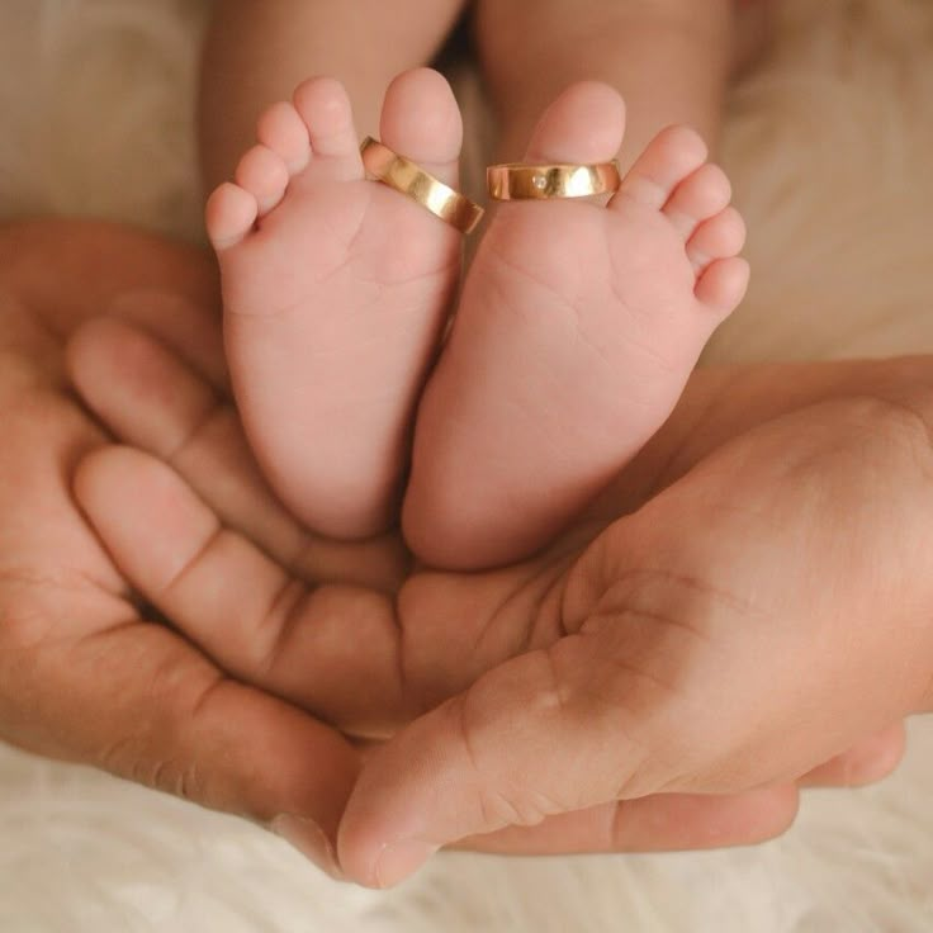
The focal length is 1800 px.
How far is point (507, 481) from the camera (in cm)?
30.2
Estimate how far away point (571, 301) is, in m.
0.283
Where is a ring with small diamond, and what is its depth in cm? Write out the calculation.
Position in the image: (552, 180)
Edge pixels: (486, 181), (620, 178)
Span in the image = sqrt((620 - 486)**2 + (181 - 178)**2) = 134 px
Actual span ~ 2.1 cm
Distance from the camera = focal length * actual span / span in the image = 1800 * 2.1 / 134 = 28.2 cm
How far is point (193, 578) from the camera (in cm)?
31.6
